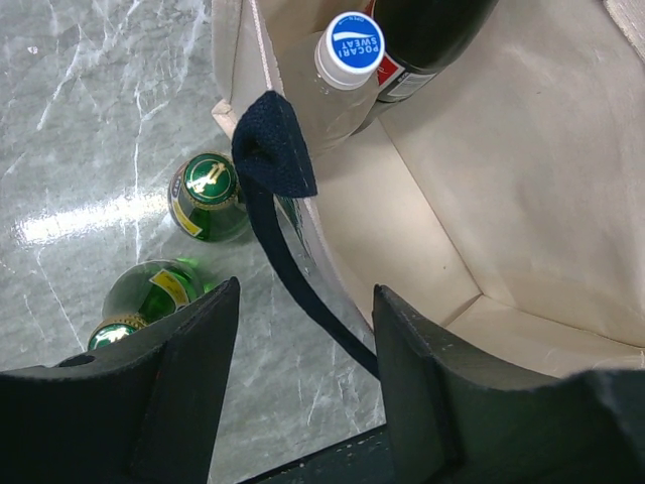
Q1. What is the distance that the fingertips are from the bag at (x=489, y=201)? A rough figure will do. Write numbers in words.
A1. twenty-seven centimetres

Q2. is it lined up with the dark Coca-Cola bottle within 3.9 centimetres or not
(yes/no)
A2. no

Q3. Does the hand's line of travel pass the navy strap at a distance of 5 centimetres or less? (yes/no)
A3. yes

